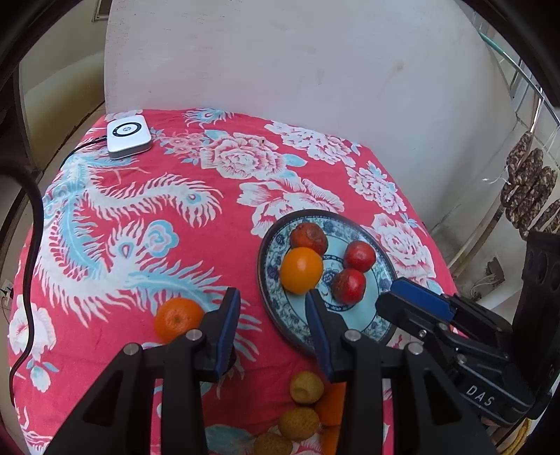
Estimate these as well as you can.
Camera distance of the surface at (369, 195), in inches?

12.0in

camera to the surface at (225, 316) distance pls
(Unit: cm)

9.1cm

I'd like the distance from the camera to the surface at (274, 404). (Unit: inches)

4.6in

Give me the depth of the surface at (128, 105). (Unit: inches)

9.8in

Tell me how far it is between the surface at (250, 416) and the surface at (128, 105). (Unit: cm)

43.6cm

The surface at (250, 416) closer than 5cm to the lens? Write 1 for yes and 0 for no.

0

